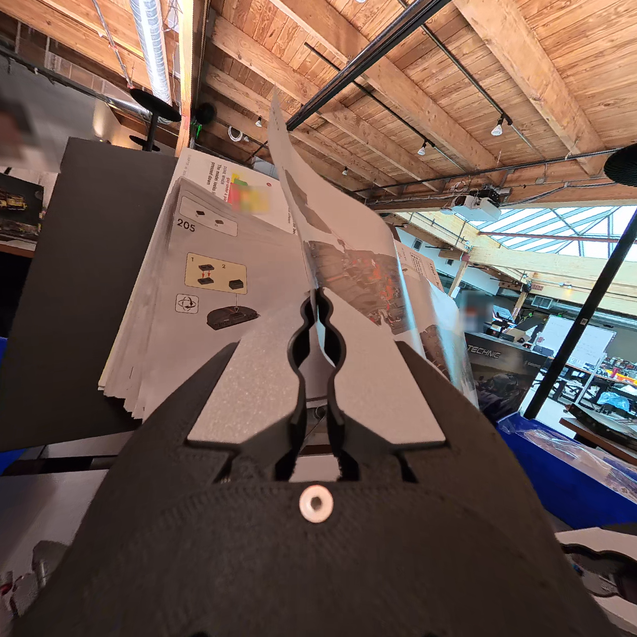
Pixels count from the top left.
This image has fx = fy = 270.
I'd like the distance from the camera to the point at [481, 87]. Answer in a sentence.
Measured from the camera, the point at [481, 87] is 300 centimetres away.

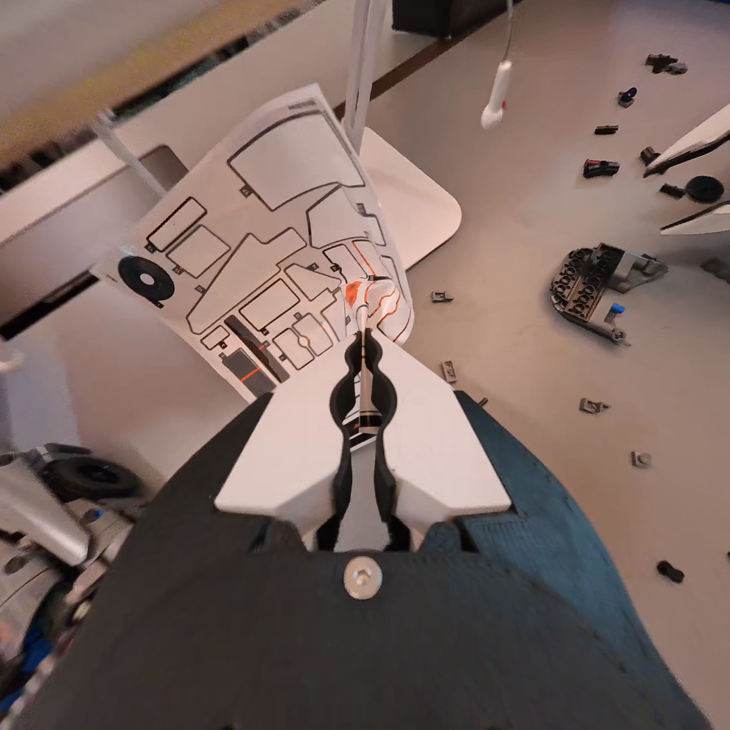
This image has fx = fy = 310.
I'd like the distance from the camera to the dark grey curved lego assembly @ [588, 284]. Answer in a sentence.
Measured from the camera, the dark grey curved lego assembly @ [588, 284] is 21 centimetres away.

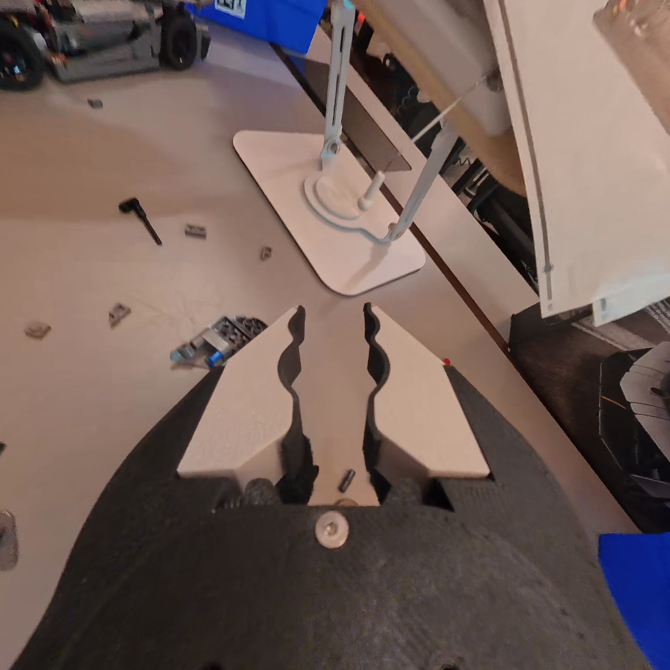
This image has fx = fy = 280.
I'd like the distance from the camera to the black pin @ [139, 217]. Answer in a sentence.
Measured from the camera, the black pin @ [139, 217] is 22 centimetres away.

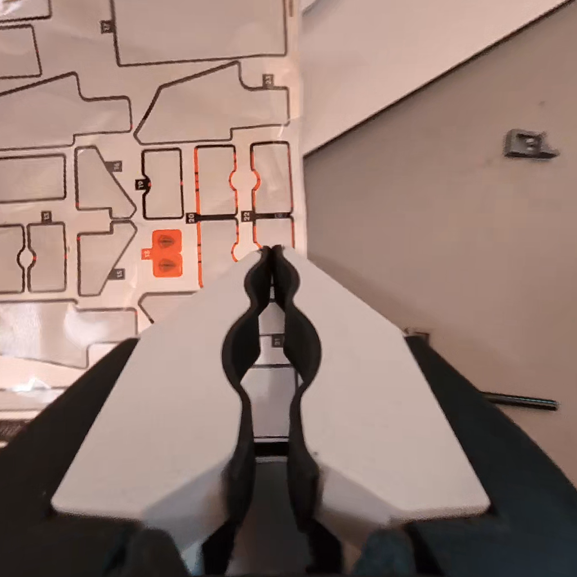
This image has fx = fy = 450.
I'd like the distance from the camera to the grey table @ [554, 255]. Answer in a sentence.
Measured from the camera, the grey table @ [554, 255] is 15 centimetres away.

